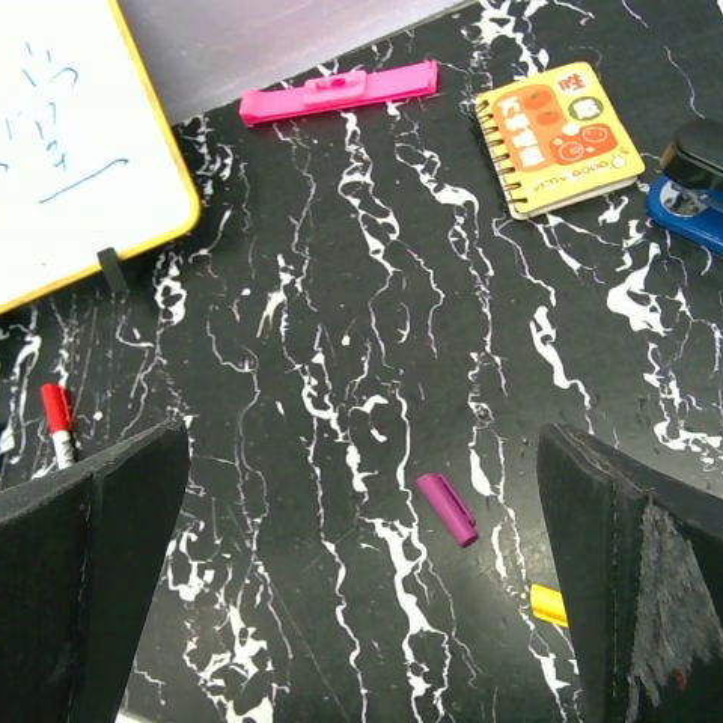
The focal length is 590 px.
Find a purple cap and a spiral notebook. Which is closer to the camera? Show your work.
Purple cap: pixel (431, 482), depth ≈ 31.9 cm
Spiral notebook: pixel (559, 142), depth ≈ 37.5 cm
Depths: 31.9 < 37.5
Closer to the camera: purple cap
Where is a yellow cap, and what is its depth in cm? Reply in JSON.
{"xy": [546, 601], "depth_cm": 28.2}
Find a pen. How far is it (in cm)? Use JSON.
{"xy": [53, 392], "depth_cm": 42.3}
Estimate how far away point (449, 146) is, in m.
0.414
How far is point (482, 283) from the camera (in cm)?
36.6
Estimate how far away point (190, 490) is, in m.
0.372
